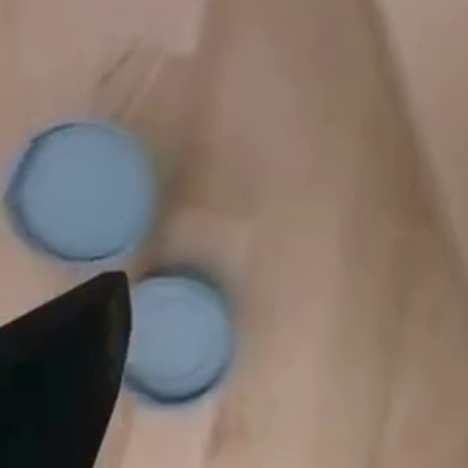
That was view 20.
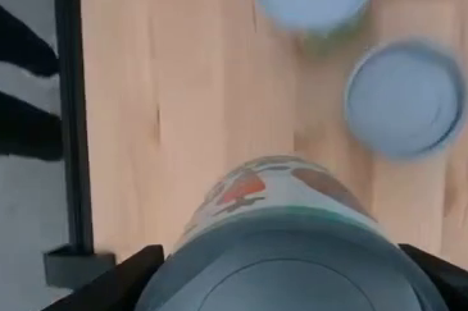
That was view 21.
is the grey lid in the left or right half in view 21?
right

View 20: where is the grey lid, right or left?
left

